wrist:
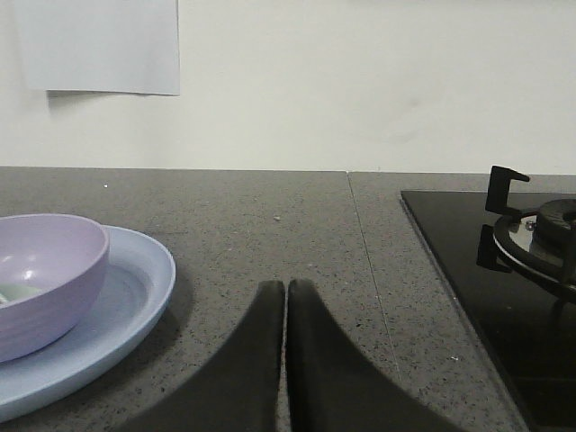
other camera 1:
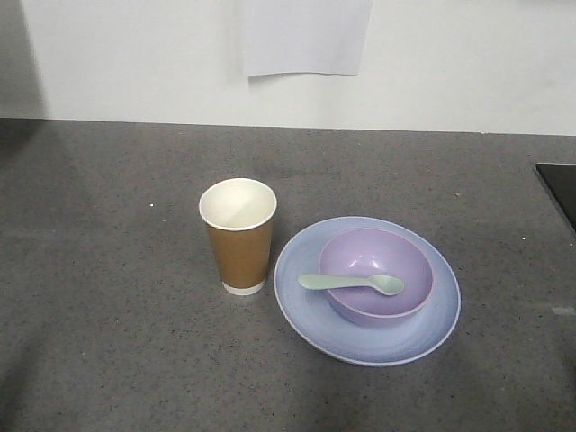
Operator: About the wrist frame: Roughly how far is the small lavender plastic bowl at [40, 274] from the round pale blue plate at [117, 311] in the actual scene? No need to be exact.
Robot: Best guess: 7 cm.
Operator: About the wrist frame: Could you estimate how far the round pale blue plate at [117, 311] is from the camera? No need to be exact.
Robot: It's 32 cm away.
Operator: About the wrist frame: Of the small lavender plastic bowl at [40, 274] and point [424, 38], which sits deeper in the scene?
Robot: Point [424, 38] is further away.
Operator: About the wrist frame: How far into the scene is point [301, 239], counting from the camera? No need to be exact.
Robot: 44 cm from the camera.
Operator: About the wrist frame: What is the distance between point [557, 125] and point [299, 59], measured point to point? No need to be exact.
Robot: Around 38 cm, point to point.
